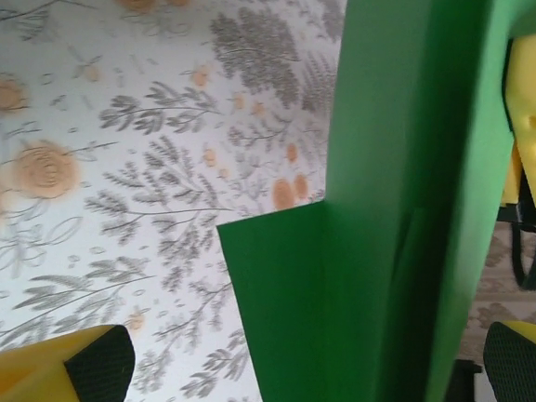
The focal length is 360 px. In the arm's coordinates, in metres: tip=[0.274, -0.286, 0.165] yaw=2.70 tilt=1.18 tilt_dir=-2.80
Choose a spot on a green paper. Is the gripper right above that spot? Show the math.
Green paper: pixel (395, 243)
Where the gripper would land: (307, 339)
Gap right in the image ≈ -0.007 m, after correcting for the viewing angle (in raw pixels, the point is right of the landing spot)
Gap up in the image ≈ 0.021 m
Image right, in the arm's axes = (cos(yaw), sin(yaw)) = (cos(2.70), sin(2.70)) = (-0.904, 0.427)
Image up, in the arm's axes = (-sin(yaw), cos(yaw)) = (-0.427, -0.904)
Move = gap right × image right + gap up × image up = -0.007 × (-0.904, 0.427) + 0.021 × (-0.427, -0.904) = (-0.003, -0.022) m
New position = tip + move = (0.274, -0.286) + (-0.003, -0.022) = (0.271, -0.308) m
Length of the move = √((-0.003)² + (-0.022)²) = 0.022 m
Lined up (within 0.02 m)? 0.022 ≥ 0.02, so no
